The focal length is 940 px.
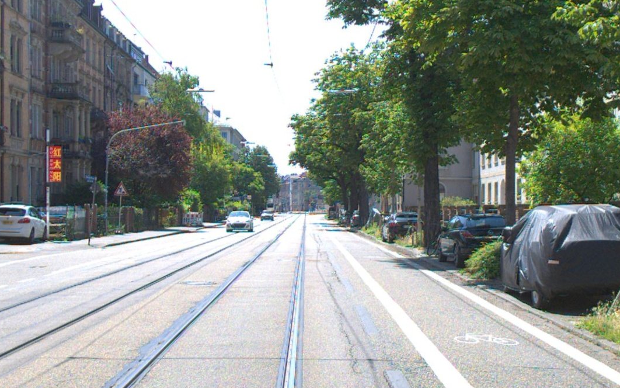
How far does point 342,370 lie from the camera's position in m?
9.17

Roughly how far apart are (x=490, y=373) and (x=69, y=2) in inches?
2470

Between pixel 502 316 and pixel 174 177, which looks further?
pixel 174 177

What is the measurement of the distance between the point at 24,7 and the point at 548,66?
44289 millimetres

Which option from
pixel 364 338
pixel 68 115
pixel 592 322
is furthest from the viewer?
pixel 68 115

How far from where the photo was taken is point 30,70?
59.3m

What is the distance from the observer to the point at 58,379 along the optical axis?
8.52 meters

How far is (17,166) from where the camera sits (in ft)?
185

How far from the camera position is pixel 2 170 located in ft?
177

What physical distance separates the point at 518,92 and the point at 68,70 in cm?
5321

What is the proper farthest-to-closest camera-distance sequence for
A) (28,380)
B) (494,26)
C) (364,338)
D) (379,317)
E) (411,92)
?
(411,92) → (494,26) → (379,317) → (364,338) → (28,380)

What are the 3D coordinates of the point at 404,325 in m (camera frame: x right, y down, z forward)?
(1.32, 1.74, 13.09)

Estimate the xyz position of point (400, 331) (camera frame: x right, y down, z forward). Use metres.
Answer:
(1.19, 1.72, 12.35)

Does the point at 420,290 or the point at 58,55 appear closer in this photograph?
the point at 420,290

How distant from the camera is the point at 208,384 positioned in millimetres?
8319

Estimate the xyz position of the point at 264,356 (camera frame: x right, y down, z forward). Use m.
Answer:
(-0.49, 1.64, 10.02)

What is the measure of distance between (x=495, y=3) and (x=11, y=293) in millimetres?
11467

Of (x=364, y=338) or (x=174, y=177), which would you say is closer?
(x=364, y=338)

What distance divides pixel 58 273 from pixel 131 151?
44.3 metres

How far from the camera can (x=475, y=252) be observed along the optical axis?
23051 mm

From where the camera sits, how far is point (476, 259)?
22.9 meters

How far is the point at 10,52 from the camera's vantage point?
2162 inches

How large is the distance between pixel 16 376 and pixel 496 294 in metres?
11.9
